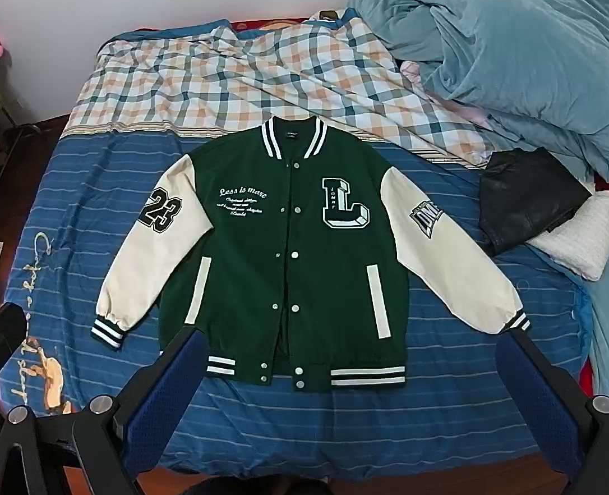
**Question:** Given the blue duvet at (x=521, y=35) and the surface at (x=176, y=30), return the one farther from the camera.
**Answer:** the surface at (x=176, y=30)

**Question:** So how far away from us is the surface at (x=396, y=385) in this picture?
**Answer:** roughly 60.8cm

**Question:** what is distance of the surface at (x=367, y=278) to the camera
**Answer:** roughly 70.2cm

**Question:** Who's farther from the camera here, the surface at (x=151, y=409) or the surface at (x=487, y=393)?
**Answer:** the surface at (x=487, y=393)

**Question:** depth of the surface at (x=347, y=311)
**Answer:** roughly 67.5cm

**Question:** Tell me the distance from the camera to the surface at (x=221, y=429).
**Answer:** roughly 58.3cm

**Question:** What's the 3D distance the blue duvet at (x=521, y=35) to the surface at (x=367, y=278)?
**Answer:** roughly 66.5cm

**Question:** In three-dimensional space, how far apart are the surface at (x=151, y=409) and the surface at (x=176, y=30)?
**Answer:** roughly 138.3cm

